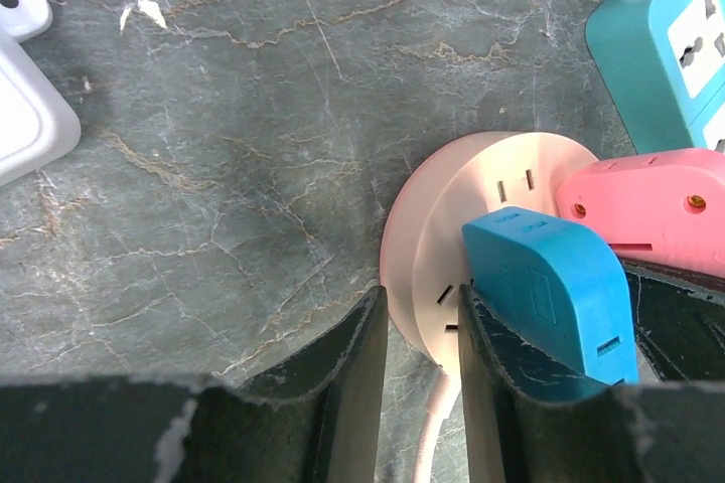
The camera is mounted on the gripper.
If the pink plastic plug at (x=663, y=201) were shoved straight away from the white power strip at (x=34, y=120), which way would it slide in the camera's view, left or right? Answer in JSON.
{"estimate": "right"}
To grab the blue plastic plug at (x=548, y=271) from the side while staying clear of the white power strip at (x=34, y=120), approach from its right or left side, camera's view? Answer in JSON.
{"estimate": "right"}
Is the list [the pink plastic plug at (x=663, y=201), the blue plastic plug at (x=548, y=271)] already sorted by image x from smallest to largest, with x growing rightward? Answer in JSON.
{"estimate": "no"}
